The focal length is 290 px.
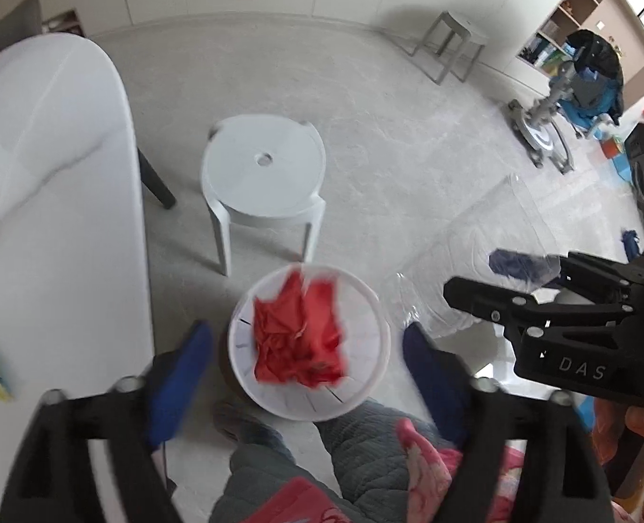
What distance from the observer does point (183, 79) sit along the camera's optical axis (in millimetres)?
1079

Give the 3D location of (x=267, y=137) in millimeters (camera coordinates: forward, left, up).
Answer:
(595, 118, 273)

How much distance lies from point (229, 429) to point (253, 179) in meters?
0.734

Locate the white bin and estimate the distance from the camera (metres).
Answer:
[377,353], 0.453 metres

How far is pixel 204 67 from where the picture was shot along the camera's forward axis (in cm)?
111.7

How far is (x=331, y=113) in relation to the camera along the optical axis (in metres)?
1.165

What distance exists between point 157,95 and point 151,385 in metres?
1.442

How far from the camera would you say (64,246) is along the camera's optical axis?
18.1 cm

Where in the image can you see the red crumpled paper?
(297, 338)

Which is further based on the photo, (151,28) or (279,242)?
(151,28)

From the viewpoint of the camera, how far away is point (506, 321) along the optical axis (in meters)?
0.108

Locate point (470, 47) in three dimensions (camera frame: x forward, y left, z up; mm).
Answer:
(1421, -1065, 1470)

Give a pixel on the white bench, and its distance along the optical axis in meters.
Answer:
(264,189), 0.564 meters

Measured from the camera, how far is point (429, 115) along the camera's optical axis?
1291 mm

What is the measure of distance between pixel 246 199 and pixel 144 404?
519 mm

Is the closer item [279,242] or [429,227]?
[279,242]

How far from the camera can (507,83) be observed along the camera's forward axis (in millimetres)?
1636

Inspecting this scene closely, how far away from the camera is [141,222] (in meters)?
0.205

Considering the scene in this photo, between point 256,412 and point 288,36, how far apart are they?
179.7cm

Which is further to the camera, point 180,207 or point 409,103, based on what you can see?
point 409,103
